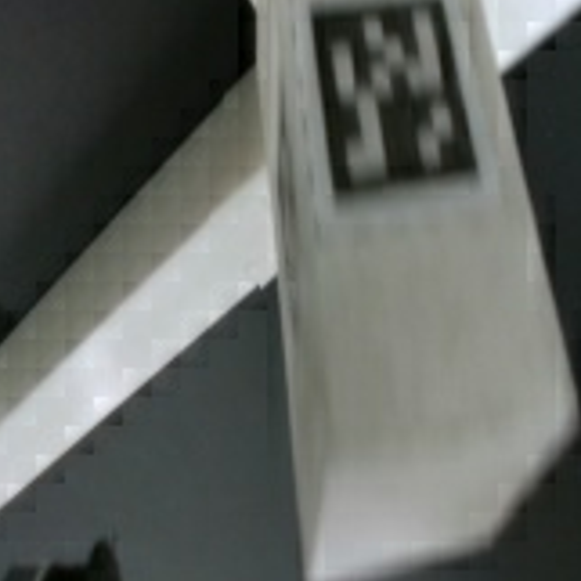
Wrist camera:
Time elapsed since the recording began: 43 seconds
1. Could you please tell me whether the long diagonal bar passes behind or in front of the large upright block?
The diagonal bar passes behind the upright block.
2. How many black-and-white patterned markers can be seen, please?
One marker
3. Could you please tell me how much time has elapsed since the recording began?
43 seconds have elapsed since the recording began.
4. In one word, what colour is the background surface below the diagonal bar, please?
Gray
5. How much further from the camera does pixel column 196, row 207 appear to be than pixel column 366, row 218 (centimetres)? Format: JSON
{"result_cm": 10.0}
